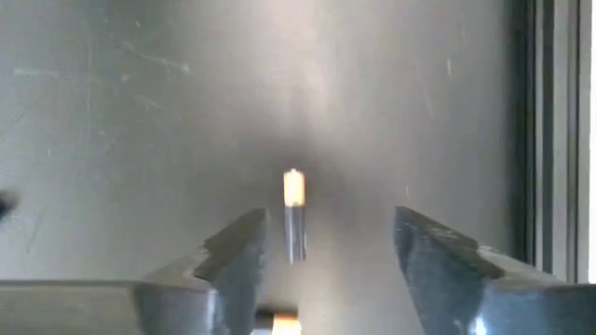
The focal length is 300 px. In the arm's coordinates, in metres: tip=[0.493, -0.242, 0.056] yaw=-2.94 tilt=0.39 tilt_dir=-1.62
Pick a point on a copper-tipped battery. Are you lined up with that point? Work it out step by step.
Copper-tipped battery: pixel (294, 201)
Where the gripper would land: (311, 205)
Offset right in the picture ≈ -0.010 m
Offset up in the picture ≈ 0.002 m
Picture right, in the arm's axes = (cos(yaw), sin(yaw)) = (cos(-2.94), sin(-2.94)) = (-0.980, -0.200)
Picture up, in the arm's axes = (-sin(yaw), cos(yaw)) = (0.200, -0.980)
Move = offset right × picture right + offset up × picture up = -0.010 × (-0.980, -0.200) + 0.002 × (0.200, -0.980) = (0.010, 0.000) m
New position = tip + move = (0.493, -0.242) + (0.010, 0.000) = (0.503, -0.242) m
Length of the move = √(0.010² + 0.000²) = 0.010 m
Lined up (within 0.02 m)? 0.010 < 0.02, so yes
